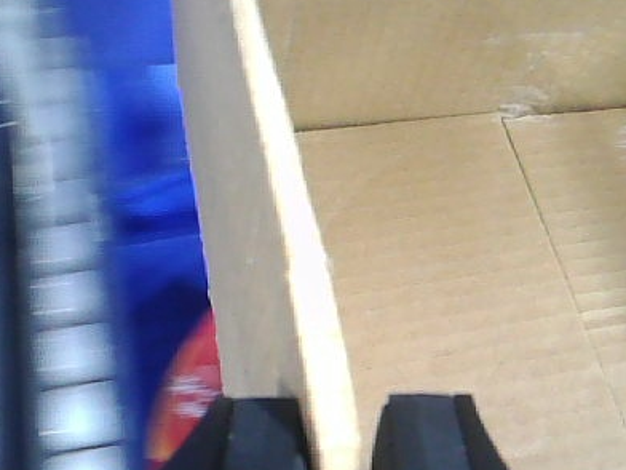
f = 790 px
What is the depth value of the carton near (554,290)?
About 348 mm
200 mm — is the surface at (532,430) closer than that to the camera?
No
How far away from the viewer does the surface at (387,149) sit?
About 377 mm
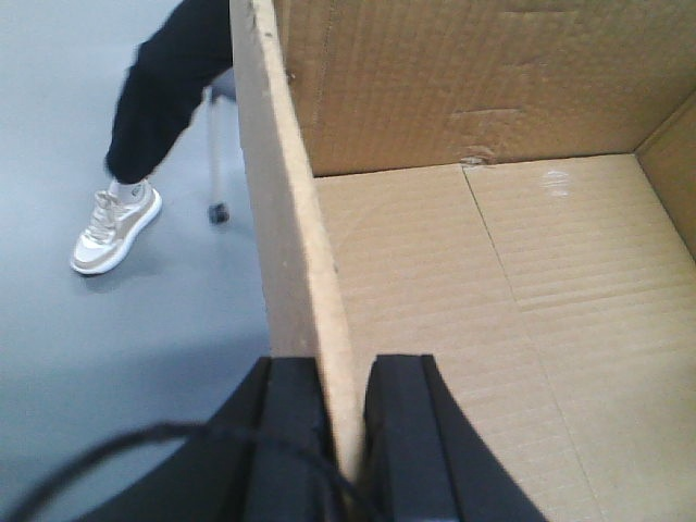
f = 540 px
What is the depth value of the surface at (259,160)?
About 172 mm
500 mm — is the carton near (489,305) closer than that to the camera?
Yes
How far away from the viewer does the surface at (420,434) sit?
About 83 mm
